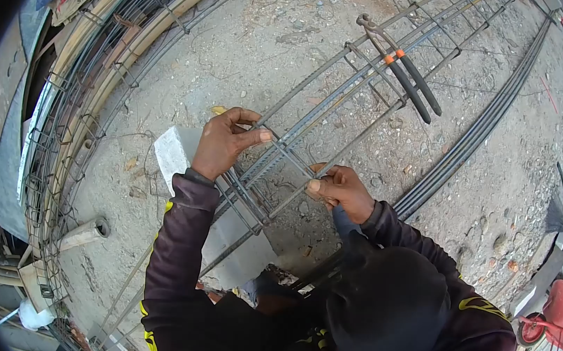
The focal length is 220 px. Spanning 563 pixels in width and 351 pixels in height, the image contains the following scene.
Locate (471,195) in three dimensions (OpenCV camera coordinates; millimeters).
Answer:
(599, 55, 479)

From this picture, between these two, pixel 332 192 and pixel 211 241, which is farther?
pixel 211 241

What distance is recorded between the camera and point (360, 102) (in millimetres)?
511

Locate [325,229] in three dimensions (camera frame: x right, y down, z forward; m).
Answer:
(0.116, 0.144, 0.556)

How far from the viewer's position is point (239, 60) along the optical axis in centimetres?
53.6

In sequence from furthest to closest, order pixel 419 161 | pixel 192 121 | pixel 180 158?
1. pixel 192 121
2. pixel 419 161
3. pixel 180 158

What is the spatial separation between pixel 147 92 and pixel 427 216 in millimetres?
962

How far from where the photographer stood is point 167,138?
1.245 feet

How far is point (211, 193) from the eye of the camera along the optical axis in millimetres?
289

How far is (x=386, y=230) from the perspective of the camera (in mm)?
319

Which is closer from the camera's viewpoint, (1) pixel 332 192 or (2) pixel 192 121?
(1) pixel 332 192

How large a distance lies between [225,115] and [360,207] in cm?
25.3

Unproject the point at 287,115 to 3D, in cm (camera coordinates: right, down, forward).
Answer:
(1.5, -15.5, 53.4)

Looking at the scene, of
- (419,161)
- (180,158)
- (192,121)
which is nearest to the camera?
(180,158)

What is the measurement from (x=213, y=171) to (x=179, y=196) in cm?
5.9

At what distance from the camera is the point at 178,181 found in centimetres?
27.2

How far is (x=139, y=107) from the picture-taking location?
0.584m

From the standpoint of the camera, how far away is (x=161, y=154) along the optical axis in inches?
15.10

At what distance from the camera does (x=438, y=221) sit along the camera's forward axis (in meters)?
0.507

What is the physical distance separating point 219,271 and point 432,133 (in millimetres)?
640

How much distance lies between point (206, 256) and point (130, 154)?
0.486 metres

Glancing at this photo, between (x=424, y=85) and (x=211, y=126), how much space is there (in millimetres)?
353

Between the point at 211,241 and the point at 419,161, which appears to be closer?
the point at 211,241
